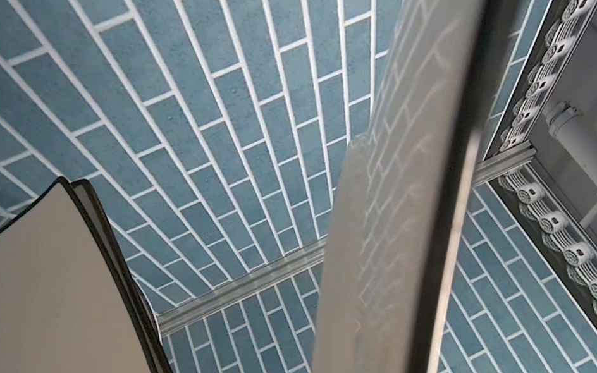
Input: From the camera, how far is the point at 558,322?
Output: That's 0.764 meters.
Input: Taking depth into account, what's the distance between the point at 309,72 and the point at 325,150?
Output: My estimate is 0.152 meters.
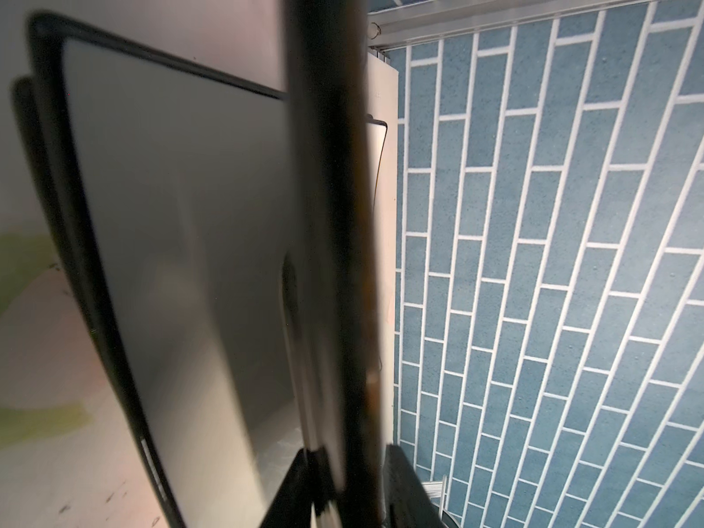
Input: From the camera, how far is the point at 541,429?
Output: That's 0.518 meters.
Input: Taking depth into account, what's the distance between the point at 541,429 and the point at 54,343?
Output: My estimate is 0.664 meters.
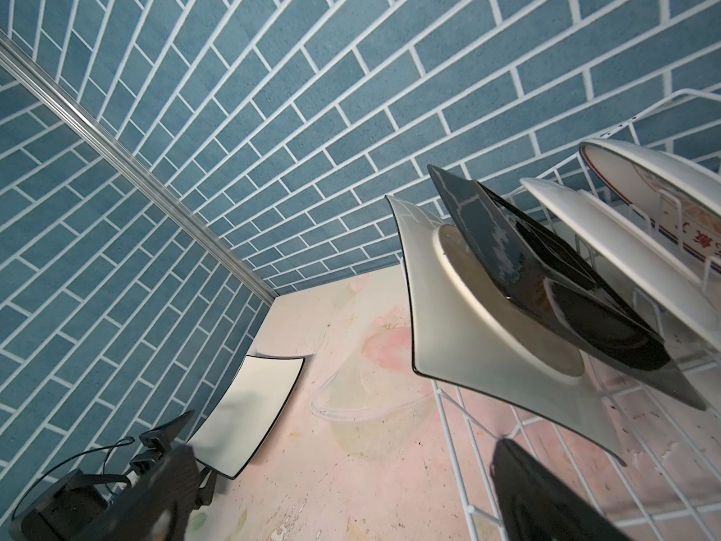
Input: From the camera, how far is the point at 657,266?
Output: That's 0.217 meters.
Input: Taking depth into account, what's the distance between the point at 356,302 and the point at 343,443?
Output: My estimate is 0.266 meters.
